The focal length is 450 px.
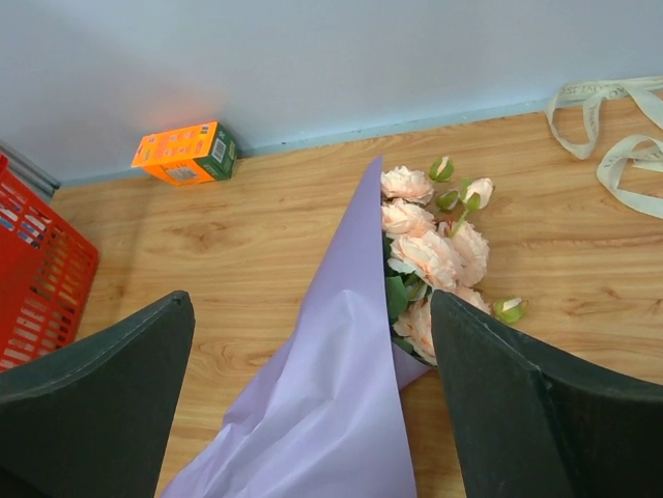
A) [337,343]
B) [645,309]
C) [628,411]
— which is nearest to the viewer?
[628,411]

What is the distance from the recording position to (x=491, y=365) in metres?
0.10

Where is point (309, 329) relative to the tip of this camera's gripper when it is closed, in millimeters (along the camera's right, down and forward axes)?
(-8, 56, 256)

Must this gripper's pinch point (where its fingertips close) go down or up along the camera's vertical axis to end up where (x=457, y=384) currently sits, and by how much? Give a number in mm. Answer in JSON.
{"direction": "down", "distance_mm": 20}

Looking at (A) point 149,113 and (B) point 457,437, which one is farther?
(A) point 149,113

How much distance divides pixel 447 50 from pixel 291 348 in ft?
1.39

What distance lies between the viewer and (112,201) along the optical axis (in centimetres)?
82.4

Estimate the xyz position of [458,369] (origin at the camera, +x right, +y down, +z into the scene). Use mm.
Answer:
(34, 32, 121)

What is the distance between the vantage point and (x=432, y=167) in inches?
19.77

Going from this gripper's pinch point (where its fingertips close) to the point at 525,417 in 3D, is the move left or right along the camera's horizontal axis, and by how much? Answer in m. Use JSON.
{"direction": "right", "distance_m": 0.048}

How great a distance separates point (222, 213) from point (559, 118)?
1.639ft

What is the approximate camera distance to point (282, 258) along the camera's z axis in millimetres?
624

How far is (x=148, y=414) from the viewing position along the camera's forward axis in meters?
0.11

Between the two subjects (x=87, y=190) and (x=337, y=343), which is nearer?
(x=337, y=343)

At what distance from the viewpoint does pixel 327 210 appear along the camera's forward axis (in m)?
0.64

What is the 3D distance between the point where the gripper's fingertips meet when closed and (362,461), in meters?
0.27

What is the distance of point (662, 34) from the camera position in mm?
526

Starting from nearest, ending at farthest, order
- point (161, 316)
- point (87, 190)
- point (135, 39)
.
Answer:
point (161, 316), point (135, 39), point (87, 190)

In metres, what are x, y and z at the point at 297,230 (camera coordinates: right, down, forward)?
(-0.049, -0.026, 0.639)

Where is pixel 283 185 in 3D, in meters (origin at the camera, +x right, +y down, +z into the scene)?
(-0.076, -0.100, 0.693)

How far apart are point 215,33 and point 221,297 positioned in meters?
0.36

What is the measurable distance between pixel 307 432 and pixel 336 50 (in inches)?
18.43

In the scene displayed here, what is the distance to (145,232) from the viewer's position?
2.454 ft

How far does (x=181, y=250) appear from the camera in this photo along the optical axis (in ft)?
2.29

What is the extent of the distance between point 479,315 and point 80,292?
2.422 ft

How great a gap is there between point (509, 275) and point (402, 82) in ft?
0.99

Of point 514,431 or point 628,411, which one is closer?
point 628,411
